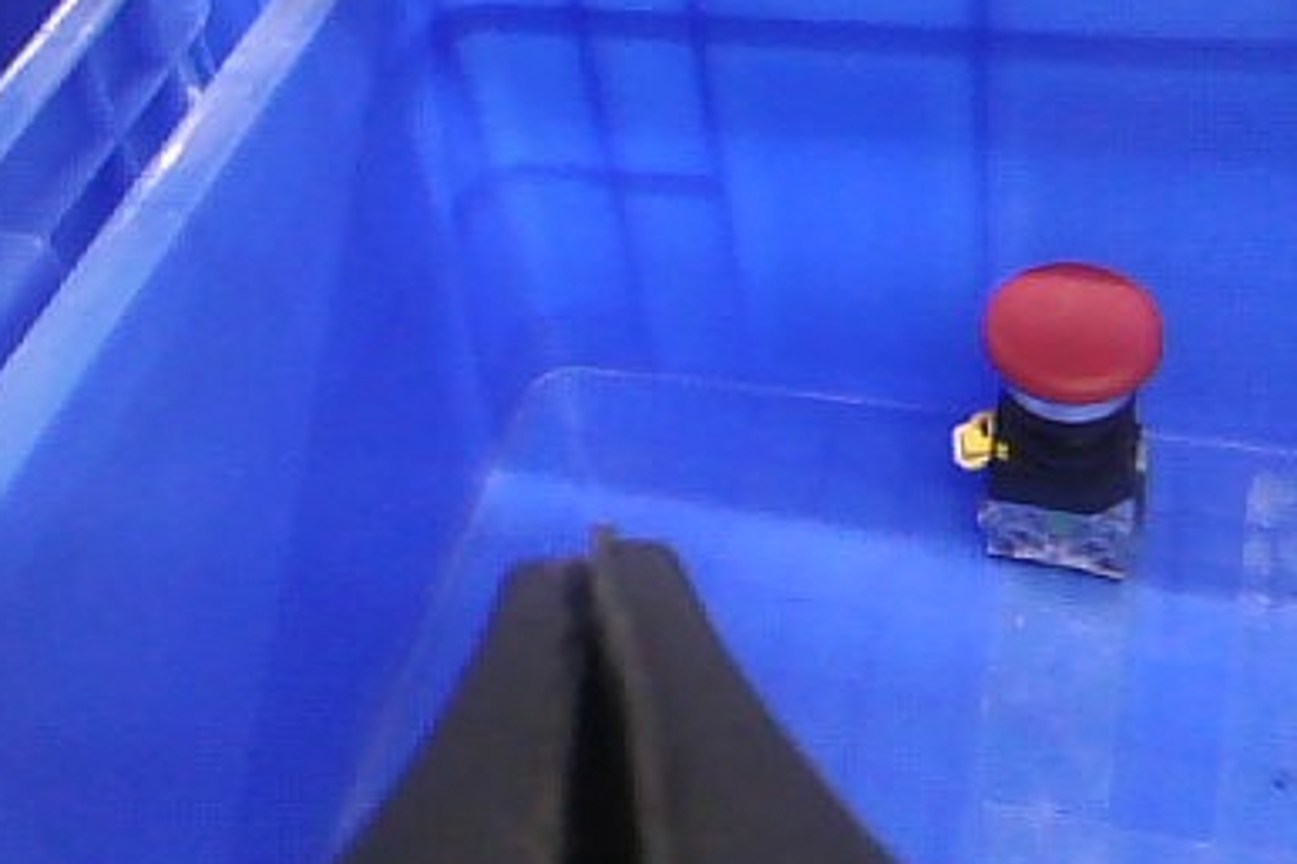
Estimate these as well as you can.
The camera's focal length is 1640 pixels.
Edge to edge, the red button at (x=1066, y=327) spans 3.5 cm.
